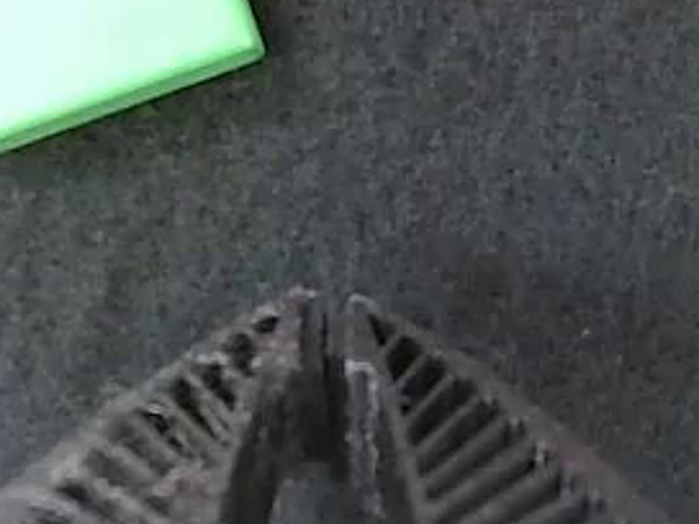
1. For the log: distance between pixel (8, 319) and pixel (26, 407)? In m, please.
0.01
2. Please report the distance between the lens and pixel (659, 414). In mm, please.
146
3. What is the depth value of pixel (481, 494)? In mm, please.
100
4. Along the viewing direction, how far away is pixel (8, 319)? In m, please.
0.15
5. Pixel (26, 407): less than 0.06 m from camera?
no
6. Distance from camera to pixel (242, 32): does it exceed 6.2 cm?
yes
